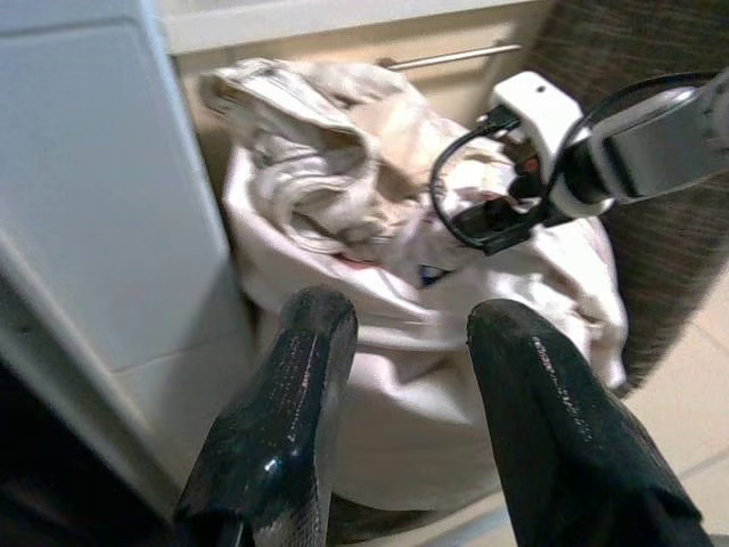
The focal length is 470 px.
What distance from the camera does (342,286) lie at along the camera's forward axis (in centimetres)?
30.7

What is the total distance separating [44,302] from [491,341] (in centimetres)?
31.8

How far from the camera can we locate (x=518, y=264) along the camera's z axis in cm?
35.3

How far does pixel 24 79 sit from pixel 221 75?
169 mm

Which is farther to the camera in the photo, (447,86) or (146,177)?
(447,86)

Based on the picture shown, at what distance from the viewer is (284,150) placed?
340 mm

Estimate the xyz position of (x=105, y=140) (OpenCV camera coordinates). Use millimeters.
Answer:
(-150, -76, 265)

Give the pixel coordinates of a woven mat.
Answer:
(660, 229)

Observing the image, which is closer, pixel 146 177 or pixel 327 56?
pixel 146 177

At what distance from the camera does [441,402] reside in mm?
330

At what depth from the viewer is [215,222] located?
13.36 inches

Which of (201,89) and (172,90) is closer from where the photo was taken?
(172,90)

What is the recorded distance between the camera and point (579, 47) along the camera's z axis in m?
0.525

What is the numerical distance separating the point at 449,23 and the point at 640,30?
193mm

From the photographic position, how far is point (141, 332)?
0.362 meters

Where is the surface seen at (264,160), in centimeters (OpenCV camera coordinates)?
(-7.7, -8.5, 34.9)

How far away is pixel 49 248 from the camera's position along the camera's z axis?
0.285 m

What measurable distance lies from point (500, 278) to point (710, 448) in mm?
814
